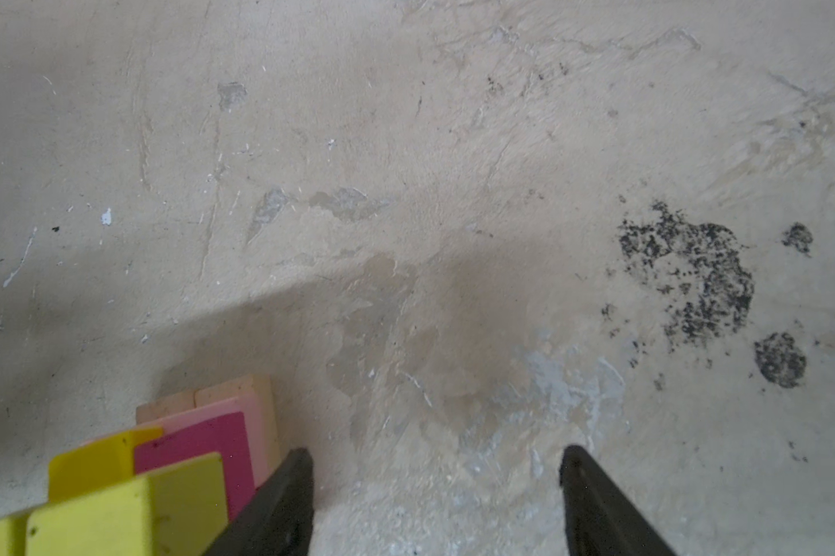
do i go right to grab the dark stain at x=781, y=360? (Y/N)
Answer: Y
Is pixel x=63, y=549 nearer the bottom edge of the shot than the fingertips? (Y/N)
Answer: Y.
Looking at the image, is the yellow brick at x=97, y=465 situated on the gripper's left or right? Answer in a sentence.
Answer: In the photo, the yellow brick at x=97, y=465 is found to the left of the gripper.
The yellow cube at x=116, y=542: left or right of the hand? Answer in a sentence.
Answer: For alignment with the yellow cube at x=116, y=542, the direction of travel is left.
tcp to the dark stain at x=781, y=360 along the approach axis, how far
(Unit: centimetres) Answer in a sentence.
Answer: Along the gripper's pointing direction, the dark stain at x=781, y=360 lies ahead of the fingertips by 5 cm.
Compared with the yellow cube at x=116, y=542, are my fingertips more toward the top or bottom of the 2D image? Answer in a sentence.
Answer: The fingertips are closer to the top edge than the yellow cube at x=116, y=542.
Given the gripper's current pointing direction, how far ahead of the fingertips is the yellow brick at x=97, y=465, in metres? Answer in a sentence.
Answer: Moving straight along its axis, the tool tip reaches the level of the yellow brick at x=97, y=465 after 0.02 m.
